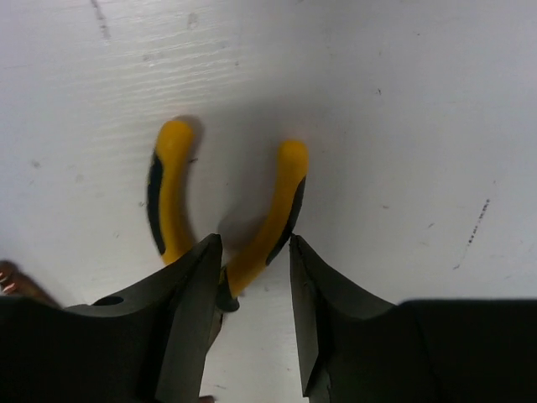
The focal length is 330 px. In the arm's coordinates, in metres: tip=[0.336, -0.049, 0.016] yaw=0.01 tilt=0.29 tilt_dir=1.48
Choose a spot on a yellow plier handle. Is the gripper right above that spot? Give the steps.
Yellow plier handle: pixel (174, 241)
Where the gripper would land: (254, 243)
Error right in the image ≈ -0.035 m
Error up in the image ≈ 0.007 m
Image right, in the arm's axes = (cos(yaw), sin(yaw)) = (cos(0.01), sin(0.01)) = (1.000, 0.010)
Image up, in the arm's axes = (-sin(yaw), cos(yaw)) = (-0.010, 1.000)
Move = error right × image right + error up × image up = -0.035 × (1.000, 0.010) + 0.007 × (-0.010, 1.000) = (-0.035, 0.007) m
Target = tip + move = (0.336, -0.049) + (-0.035, 0.007) = (0.301, -0.042) m
Distance to move = √((-0.035)² + 0.007²) = 0.036 m
Lined up (within 0.02 m)? 0.036 ≥ 0.02, so no
